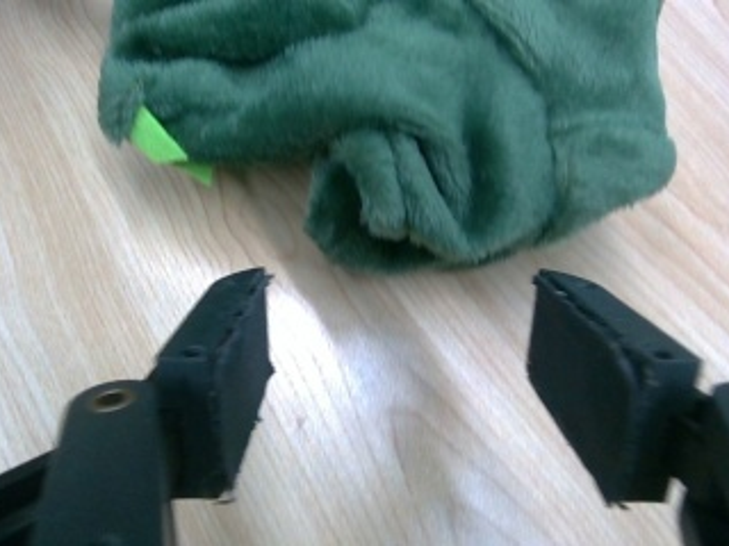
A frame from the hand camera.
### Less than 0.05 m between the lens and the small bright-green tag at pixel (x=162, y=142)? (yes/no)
No.

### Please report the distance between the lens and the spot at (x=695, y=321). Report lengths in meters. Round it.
0.16

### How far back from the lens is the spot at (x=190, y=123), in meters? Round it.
0.12

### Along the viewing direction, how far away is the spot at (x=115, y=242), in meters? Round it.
0.14

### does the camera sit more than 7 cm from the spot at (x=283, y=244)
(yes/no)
Yes.

